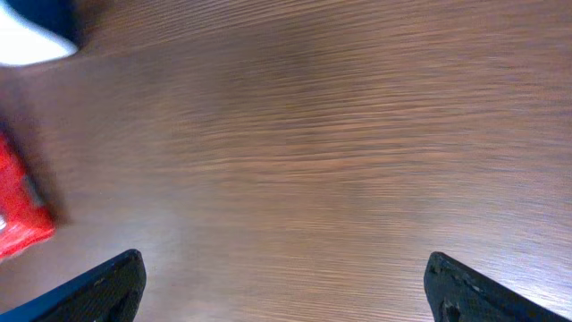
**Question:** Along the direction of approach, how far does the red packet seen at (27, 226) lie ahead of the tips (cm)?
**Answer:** 13

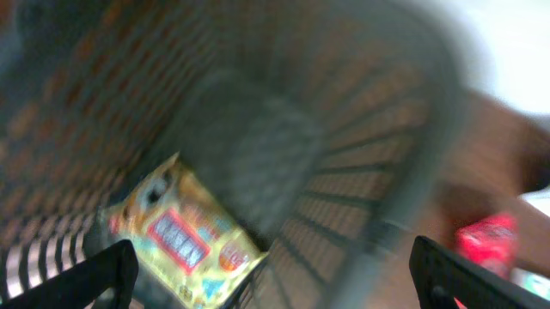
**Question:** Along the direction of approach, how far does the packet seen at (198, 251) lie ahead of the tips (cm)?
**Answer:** 21

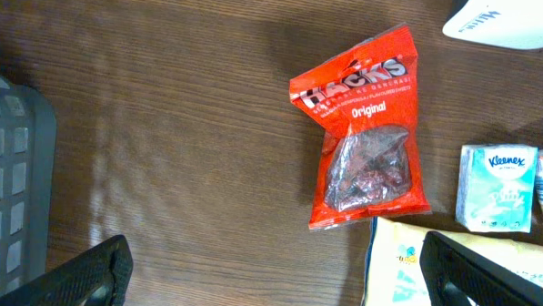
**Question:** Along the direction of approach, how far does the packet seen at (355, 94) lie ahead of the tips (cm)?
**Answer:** 15

